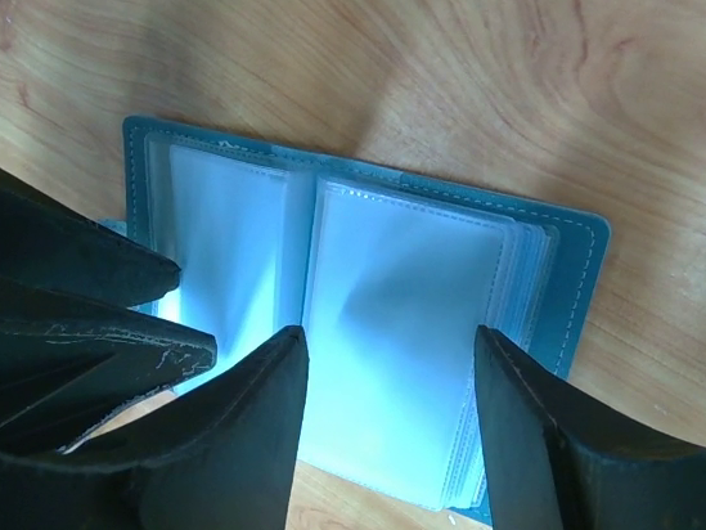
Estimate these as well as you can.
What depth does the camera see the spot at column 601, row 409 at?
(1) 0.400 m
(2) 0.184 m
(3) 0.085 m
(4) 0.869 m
(3) 0.085 m

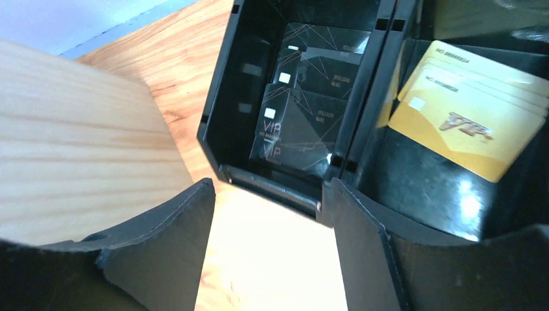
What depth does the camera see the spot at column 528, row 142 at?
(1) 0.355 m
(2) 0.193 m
(2) 0.193 m

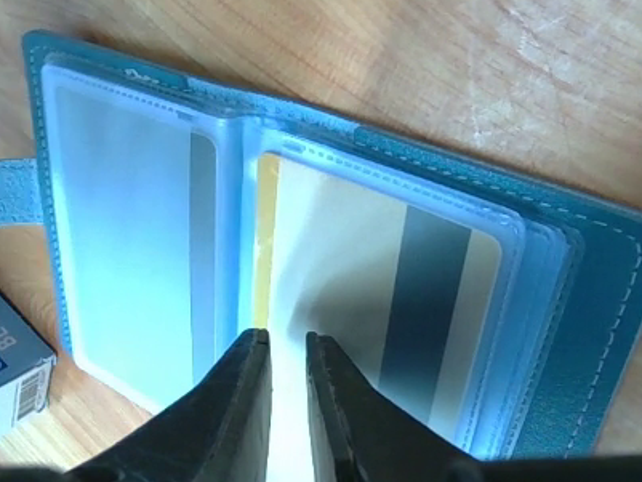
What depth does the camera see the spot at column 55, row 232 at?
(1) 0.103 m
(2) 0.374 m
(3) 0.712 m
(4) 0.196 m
(4) 0.196 m

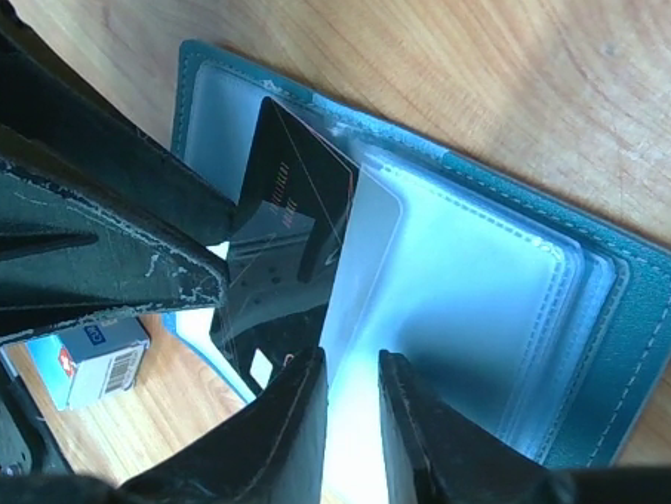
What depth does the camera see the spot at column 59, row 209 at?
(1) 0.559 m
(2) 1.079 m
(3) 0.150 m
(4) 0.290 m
(3) 0.150 m

